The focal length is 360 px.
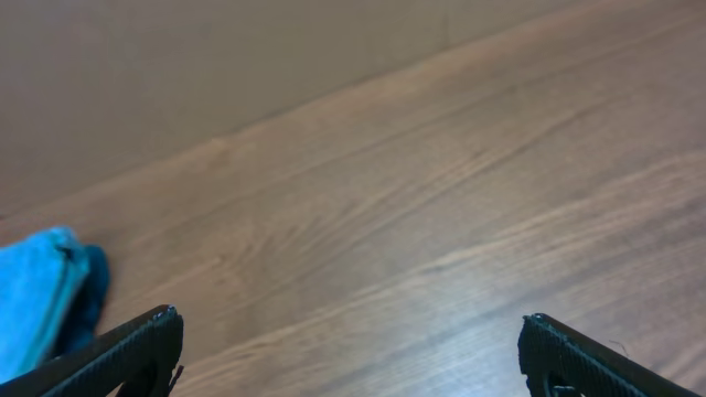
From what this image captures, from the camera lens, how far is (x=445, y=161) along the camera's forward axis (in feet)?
1.58

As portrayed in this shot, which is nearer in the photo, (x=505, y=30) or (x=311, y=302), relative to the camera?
(x=311, y=302)

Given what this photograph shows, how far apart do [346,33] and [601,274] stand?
481 mm

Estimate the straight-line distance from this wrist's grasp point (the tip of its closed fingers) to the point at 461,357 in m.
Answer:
0.27

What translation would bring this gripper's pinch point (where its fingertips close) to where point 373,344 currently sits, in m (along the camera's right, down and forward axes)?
(0.019, 0.108, 0.252)

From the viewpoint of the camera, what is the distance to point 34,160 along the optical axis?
544mm

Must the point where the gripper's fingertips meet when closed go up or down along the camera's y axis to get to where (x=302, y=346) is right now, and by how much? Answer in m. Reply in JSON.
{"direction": "down", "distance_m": 0.115}

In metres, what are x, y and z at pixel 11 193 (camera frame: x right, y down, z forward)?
(-0.548, -0.009, 0.566)

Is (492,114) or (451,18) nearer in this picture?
(492,114)

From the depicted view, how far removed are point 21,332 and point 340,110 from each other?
1.566ft

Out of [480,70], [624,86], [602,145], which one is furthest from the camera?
[480,70]

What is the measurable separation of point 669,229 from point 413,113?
34.5 centimetres

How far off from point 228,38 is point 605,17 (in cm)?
64.1

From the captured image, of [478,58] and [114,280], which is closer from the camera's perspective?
[114,280]

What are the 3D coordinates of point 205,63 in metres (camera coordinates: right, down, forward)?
(-0.223, -0.203, 0.532)

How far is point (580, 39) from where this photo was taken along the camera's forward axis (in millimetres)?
598

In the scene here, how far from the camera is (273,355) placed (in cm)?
35.9

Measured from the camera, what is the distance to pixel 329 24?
555 millimetres

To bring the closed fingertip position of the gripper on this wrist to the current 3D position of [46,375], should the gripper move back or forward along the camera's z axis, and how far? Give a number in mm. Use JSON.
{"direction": "back", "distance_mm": 37}

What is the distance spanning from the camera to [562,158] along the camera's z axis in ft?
1.47

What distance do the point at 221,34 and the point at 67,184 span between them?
361mm

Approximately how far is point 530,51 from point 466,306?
0.47 meters

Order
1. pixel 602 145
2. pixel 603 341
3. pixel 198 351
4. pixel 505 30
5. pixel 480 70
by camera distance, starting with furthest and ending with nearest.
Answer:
pixel 505 30 → pixel 480 70 → pixel 602 145 → pixel 198 351 → pixel 603 341

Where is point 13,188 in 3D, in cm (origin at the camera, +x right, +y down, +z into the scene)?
(-54.1, -1.8, 56.2)

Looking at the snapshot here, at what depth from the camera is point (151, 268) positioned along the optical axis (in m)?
0.46

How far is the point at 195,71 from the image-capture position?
0.54m

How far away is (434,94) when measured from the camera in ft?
1.90
